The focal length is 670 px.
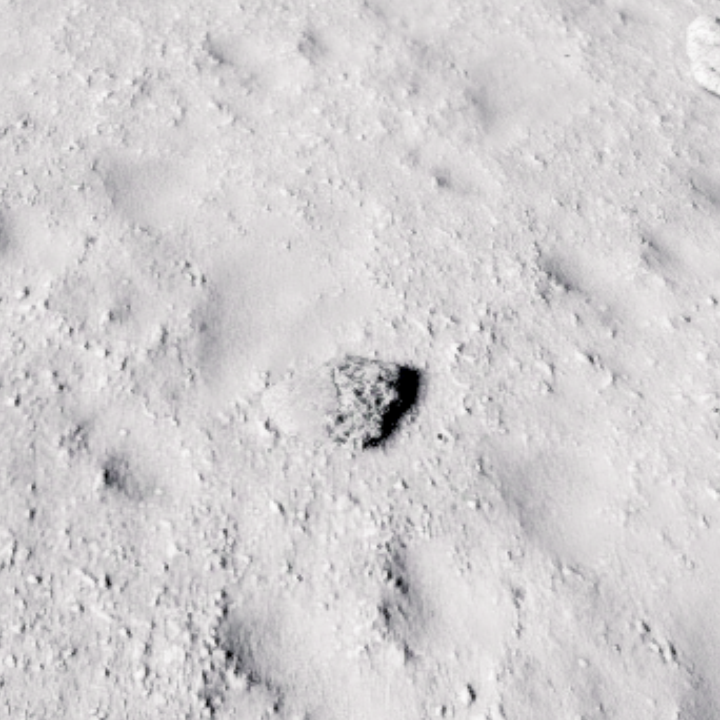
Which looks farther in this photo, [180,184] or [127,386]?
[180,184]

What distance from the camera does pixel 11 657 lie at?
12.6ft

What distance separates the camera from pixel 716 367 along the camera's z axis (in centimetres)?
622

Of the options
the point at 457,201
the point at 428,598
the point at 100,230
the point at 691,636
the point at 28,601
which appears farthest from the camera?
the point at 457,201

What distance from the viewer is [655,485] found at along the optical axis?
5530mm

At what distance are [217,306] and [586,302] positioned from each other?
326cm

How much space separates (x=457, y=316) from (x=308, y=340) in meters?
1.33

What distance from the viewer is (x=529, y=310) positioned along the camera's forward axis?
6096 millimetres

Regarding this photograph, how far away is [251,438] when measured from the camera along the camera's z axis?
4.93m

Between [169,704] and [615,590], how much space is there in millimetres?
3033

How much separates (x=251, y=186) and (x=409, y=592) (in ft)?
12.1

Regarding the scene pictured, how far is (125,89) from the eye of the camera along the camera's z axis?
6338 millimetres

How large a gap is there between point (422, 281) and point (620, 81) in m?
4.09

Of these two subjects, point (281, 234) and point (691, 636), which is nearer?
point (691, 636)

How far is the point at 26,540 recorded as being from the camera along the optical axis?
4175mm

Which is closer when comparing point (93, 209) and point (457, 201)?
point (93, 209)

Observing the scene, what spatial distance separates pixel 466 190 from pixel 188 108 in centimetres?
289

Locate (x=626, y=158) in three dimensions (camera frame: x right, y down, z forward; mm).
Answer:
(2748, -2161, 7378)

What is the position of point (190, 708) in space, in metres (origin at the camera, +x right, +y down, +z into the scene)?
(-1.01, 2.00, 4.03)

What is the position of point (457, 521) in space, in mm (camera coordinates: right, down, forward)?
(642, 1098, 5017)

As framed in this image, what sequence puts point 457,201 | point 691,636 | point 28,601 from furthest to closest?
1. point 457,201
2. point 691,636
3. point 28,601

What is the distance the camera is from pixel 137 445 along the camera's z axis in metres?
4.69

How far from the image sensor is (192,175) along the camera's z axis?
5.99 m
